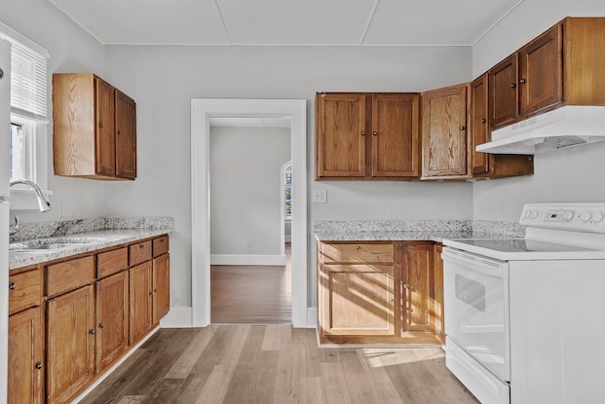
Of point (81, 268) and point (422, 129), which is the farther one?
point (422, 129)

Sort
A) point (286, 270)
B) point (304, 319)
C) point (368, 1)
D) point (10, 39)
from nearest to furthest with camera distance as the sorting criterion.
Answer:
point (10, 39)
point (368, 1)
point (304, 319)
point (286, 270)

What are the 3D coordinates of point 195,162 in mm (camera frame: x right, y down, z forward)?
(-959, -357, 3469)

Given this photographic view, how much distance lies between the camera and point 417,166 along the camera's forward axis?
10.5 feet

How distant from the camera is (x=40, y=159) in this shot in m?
2.65

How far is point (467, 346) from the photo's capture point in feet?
7.43

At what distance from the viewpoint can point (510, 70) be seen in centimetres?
246

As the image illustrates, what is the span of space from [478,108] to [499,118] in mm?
306

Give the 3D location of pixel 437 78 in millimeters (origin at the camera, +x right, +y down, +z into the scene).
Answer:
(1237, -1131, 3556)

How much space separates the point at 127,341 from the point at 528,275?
8.22 feet

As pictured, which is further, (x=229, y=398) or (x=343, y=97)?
(x=343, y=97)

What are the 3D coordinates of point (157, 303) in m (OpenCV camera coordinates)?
(-1.20, 0.83, 3.19)

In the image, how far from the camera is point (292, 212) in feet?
11.7

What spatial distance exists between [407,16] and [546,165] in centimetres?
150

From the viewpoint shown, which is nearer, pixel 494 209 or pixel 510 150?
pixel 510 150

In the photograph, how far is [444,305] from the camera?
102 inches

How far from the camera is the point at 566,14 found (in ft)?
7.72

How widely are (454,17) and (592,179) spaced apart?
163 centimetres

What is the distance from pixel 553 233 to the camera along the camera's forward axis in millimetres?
2265

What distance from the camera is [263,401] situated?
7.15 feet

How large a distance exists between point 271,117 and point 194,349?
2.08 m

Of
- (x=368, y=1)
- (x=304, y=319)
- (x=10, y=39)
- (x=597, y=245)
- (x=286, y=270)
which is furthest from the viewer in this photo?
(x=286, y=270)

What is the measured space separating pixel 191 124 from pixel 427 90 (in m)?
2.16
